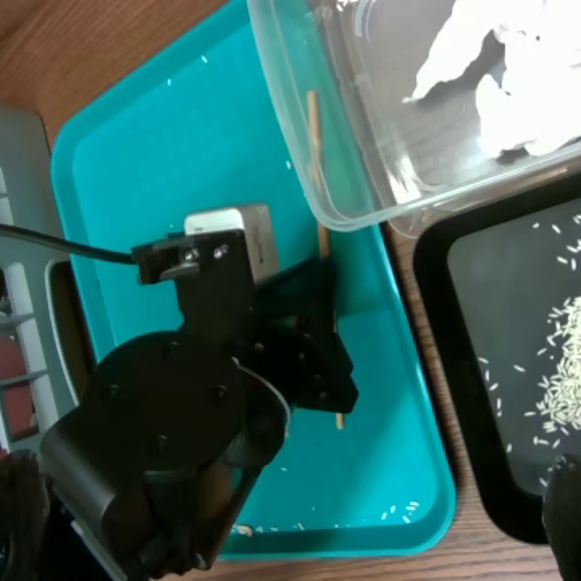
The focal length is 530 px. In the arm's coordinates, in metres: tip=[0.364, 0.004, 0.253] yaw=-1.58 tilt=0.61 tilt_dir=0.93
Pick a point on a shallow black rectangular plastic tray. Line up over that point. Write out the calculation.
Shallow black rectangular plastic tray: pixel (493, 276)
Going straight down, the gripper lands at: (502, 315)
Offset right in the picture ≈ -0.006 m
Offset up in the picture ≈ 0.023 m
Picture right, in the arm's axes = (cos(yaw), sin(yaw)) = (cos(-1.58), sin(-1.58)) = (-0.009, -1.000)
Picture up, in the arm's axes = (-sin(yaw), cos(yaw)) = (1.000, -0.009)
Move = offset right × picture right + offset up × picture up = -0.006 × (-0.009, -1.000) + 0.023 × (1.000, -0.009) = (0.023, 0.006) m
New position = tip + move = (0.364, 0.004) + (0.023, 0.006) = (0.387, 0.010) m
Distance to move = √(0.023² + 0.006²) = 0.024 m
Lined up before the move (within 0.02 m)? 0.024 ≥ 0.02, so no
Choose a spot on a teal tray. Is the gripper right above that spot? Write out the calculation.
Teal tray: pixel (170, 152)
Going straight down, the gripper lands at: (502, 315)
Offset right in the picture ≈ -0.270 m
Offset up in the picture ≈ 0.119 m
Picture right, in the arm's axes = (cos(yaw), sin(yaw)) = (cos(-1.58), sin(-1.58)) = (-0.009, -1.000)
Picture up, in the arm's axes = (-sin(yaw), cos(yaw)) = (1.000, -0.009)
Move = offset right × picture right + offset up × picture up = -0.270 × (-0.009, -1.000) + 0.119 × (1.000, -0.009) = (0.121, 0.269) m
New position = tip + move = (0.364, 0.004) + (0.121, 0.269) = (0.485, 0.273) m
Distance to move = √(0.121² + 0.269²) = 0.295 m
Lined up (within 0.02 m)? 0.295 ≥ 0.02, so no
